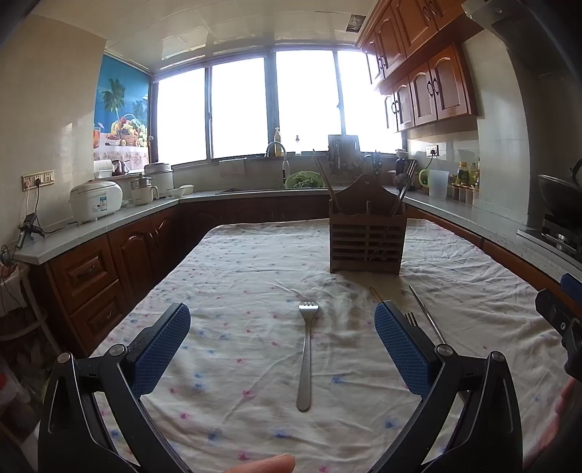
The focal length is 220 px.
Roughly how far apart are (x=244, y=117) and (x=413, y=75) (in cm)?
158.2

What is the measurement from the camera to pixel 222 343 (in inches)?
9.81

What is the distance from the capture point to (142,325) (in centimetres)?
27.1

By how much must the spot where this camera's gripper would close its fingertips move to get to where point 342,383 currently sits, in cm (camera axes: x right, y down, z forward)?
(6.3, 10.9, 5.3)

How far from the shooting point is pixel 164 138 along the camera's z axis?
2057 millimetres

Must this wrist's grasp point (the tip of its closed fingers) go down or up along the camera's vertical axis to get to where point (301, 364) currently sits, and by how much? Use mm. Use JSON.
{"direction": "down", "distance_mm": 100}

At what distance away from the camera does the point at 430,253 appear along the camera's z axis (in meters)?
0.462

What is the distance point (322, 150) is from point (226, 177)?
0.920 m

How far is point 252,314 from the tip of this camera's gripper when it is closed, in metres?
0.195

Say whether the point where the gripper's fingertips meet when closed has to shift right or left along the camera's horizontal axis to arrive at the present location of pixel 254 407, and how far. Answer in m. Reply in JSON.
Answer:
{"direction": "left", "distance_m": 0.023}

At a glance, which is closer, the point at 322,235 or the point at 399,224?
the point at 399,224

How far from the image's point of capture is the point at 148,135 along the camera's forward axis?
6.406 feet

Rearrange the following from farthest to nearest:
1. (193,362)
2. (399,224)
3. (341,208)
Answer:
(341,208), (399,224), (193,362)

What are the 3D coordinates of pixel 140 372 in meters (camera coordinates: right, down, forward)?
(-0.050, 0.048, 0.058)

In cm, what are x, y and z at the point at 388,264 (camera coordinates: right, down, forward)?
(20.8, 5.0, 39.2)

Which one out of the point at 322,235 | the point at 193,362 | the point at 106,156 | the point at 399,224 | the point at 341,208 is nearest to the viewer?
the point at 193,362

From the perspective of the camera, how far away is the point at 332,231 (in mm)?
404

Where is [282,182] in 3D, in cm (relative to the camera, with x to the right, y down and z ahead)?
(1.9, -48.4, 190.8)

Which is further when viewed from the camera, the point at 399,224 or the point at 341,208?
the point at 341,208

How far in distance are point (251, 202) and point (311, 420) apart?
137.5 cm

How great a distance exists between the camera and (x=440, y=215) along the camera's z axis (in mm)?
723

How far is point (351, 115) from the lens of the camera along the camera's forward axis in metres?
1.878

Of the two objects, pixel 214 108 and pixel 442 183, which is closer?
pixel 442 183

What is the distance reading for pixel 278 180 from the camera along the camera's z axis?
74.89 inches

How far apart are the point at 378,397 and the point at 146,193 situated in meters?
1.670

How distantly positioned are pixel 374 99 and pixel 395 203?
2030 millimetres

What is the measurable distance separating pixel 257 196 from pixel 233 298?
1130 millimetres
